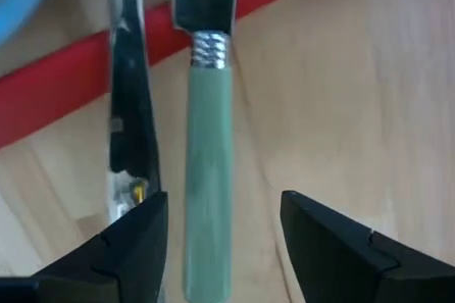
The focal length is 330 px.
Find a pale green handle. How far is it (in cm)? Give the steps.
Location: (209, 143)
Edge pixels: (186, 188), (232, 189)
Apparent size = √((232 - 186)² + (189 - 188)²) = 46 px
Real size ≈ 1.5 cm
Distance = focal length · real size / apparent size = 330 · 1.5 / 46 = 10.8 cm
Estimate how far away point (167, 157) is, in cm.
13.2
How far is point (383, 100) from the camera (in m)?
0.118
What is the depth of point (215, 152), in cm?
10.5
